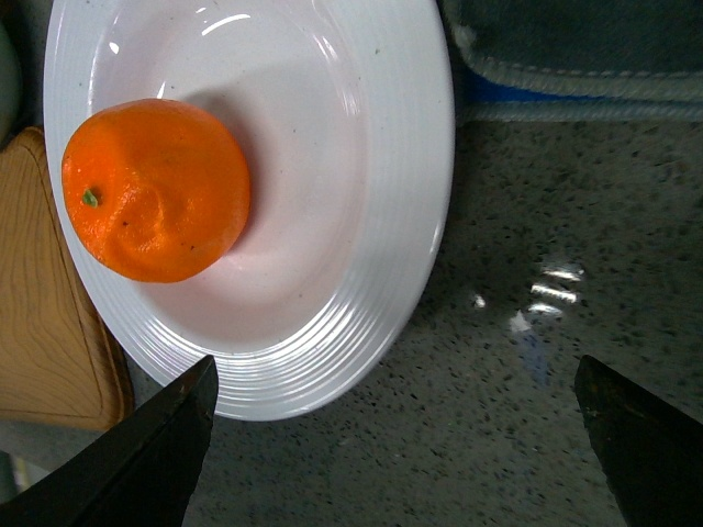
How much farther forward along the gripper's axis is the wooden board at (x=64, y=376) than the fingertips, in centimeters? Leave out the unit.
15.5

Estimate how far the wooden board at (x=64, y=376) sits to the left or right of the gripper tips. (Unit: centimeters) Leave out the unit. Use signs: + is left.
21.6

